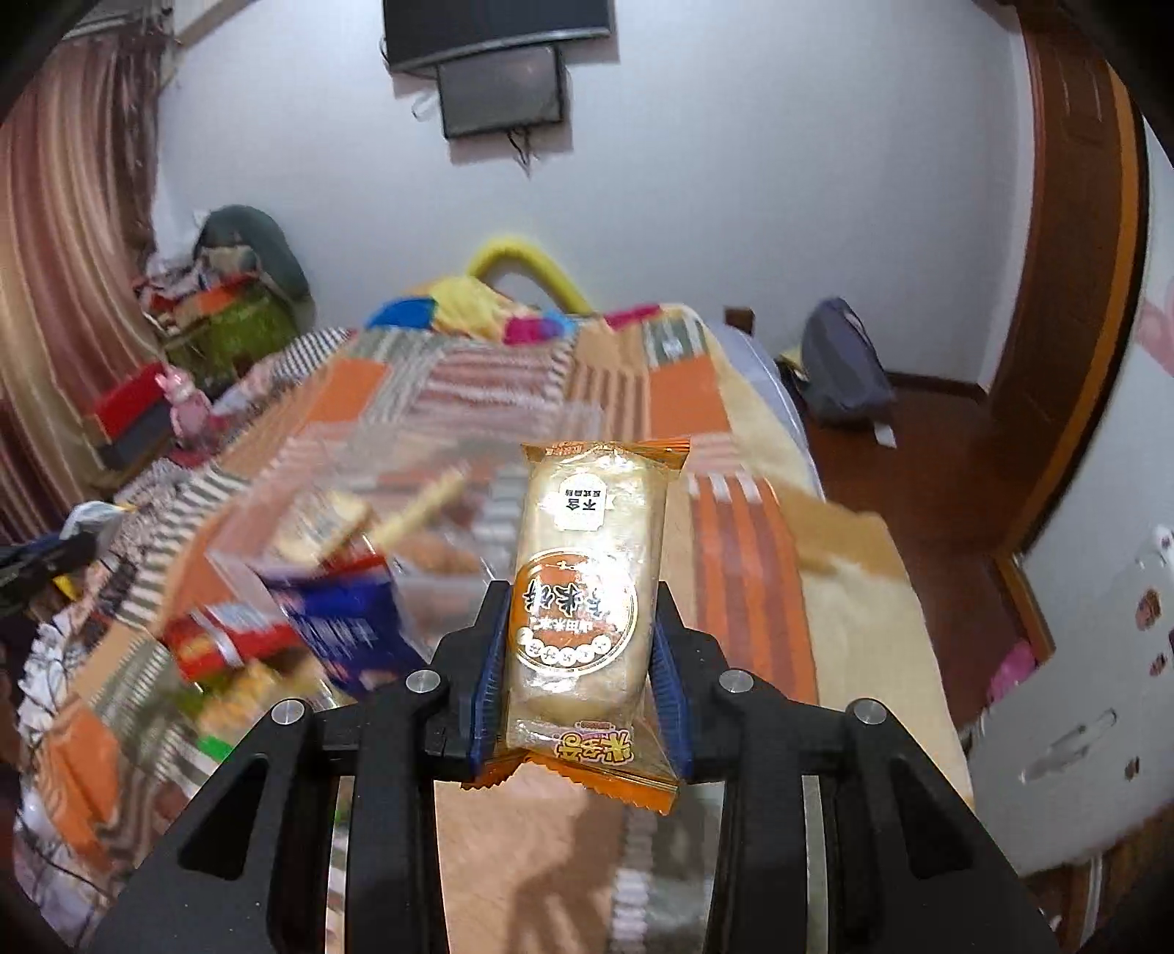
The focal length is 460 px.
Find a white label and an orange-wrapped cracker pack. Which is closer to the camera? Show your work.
White label: at (580, 505), depth ~ 11.5 cm
Orange-wrapped cracker pack: at (580, 713), depth ~ 8.9 cm
Comparison: 8.9 < 11.5
Closer to the camera: orange-wrapped cracker pack
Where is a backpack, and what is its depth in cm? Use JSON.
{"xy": [845, 389], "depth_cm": 126.1}
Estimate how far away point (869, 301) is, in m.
1.350
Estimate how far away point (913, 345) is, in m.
1.422
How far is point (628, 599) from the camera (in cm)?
9.9
